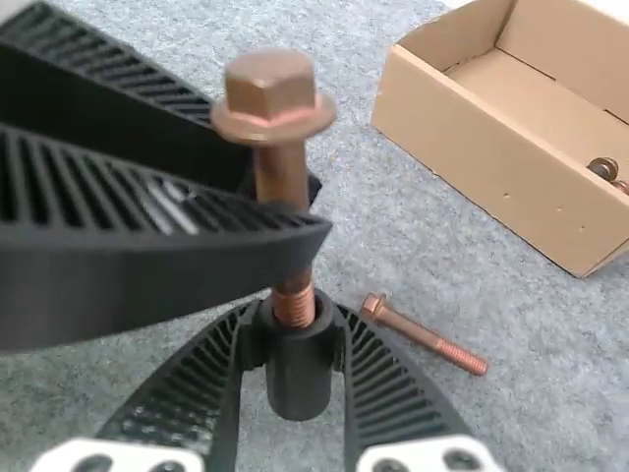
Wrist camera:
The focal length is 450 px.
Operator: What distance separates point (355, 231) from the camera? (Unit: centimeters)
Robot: 29.1 cm
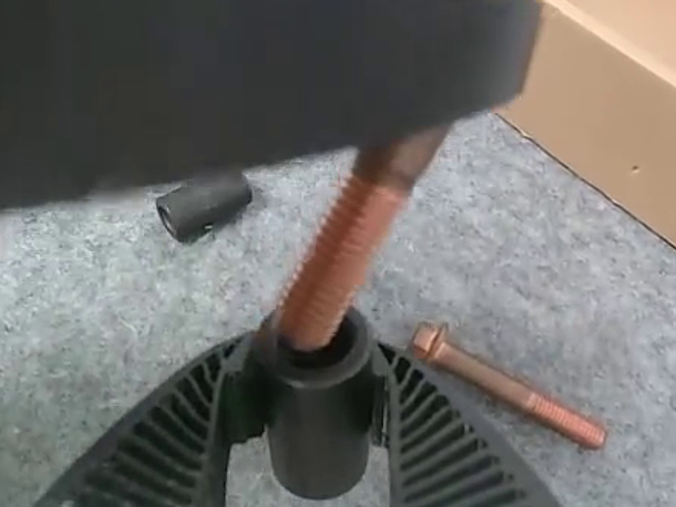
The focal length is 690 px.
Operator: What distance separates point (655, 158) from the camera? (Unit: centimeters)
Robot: 28.0 cm
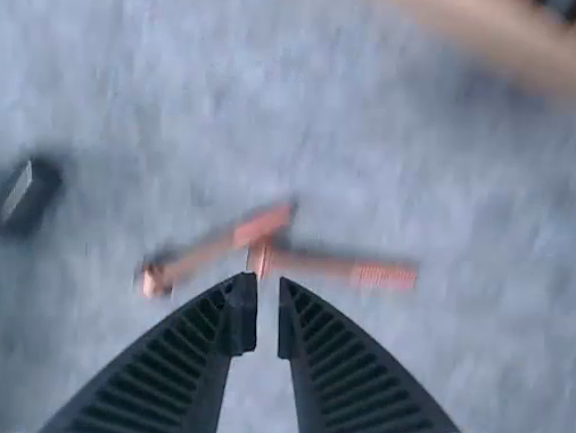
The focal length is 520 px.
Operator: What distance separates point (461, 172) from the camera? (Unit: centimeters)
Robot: 22.2 cm
